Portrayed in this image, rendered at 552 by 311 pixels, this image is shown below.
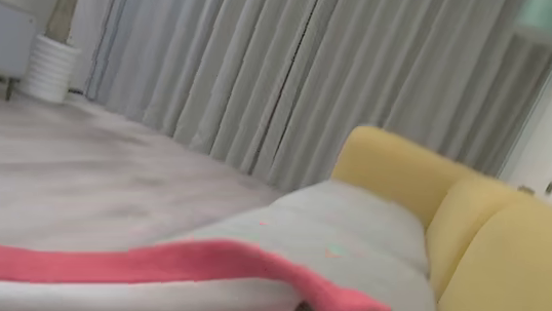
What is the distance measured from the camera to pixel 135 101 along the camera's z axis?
4.065m

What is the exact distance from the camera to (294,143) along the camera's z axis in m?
3.776

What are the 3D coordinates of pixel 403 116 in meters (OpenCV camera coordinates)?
(0.886, -0.266, 3.596)

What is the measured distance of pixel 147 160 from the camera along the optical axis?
9.913 ft

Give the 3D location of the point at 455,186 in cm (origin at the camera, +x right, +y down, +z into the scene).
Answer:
(90.5, 14.8, 253.3)

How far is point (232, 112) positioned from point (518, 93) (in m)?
1.988

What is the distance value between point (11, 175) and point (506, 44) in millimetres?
2991

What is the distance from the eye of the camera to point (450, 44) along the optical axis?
3523 millimetres

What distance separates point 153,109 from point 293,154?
1107 millimetres

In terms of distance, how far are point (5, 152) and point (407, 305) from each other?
181.1 centimetres

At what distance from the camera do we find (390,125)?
11.853ft

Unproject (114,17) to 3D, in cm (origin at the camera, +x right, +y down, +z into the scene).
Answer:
(-115.5, -95.8, 410.1)

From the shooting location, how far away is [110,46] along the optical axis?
411.0 centimetres

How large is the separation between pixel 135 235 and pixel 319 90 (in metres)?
2.199

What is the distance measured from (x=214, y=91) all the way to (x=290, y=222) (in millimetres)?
2763

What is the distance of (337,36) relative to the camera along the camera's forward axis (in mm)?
3708

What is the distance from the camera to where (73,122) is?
321.7 centimetres

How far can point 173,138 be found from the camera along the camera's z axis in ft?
13.087
